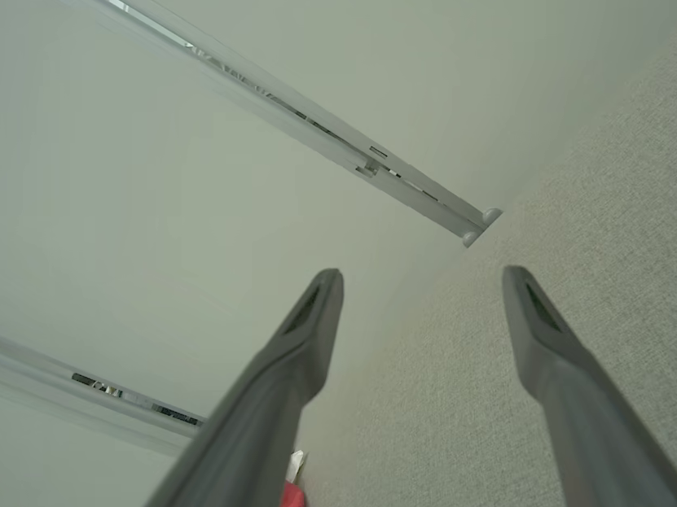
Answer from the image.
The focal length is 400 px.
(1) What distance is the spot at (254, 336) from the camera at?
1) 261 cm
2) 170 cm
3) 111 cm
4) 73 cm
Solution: 3)
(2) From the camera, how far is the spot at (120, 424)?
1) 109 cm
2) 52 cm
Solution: 1)
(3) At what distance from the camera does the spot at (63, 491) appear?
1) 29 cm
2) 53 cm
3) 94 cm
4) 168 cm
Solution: 3)
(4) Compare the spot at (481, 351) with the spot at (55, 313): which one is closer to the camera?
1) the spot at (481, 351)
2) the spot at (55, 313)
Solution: 1)
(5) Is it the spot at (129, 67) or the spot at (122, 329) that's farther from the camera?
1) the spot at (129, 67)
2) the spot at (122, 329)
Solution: 2)
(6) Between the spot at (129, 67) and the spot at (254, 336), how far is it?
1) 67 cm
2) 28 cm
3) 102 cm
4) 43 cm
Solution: 1)
